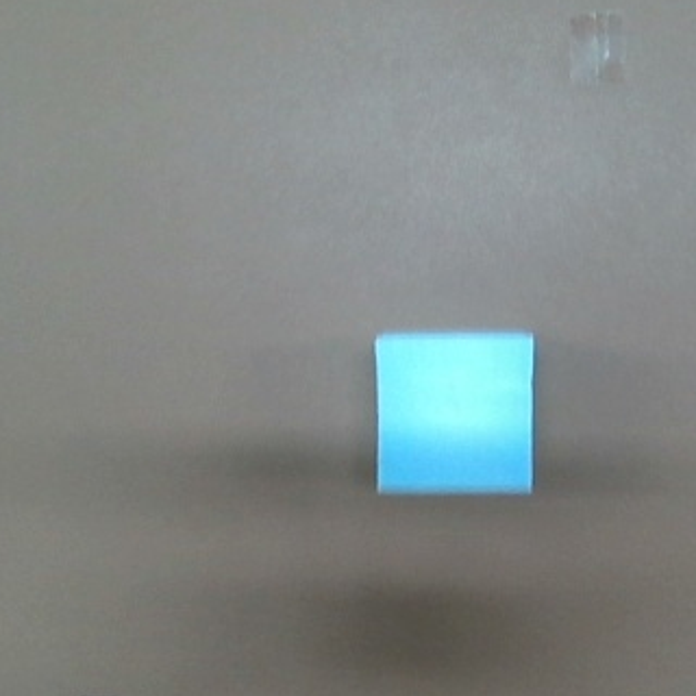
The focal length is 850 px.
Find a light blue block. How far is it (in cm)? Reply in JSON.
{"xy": [453, 390], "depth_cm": 33.9}
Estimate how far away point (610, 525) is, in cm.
38.8
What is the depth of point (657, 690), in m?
0.397
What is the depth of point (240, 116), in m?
0.369
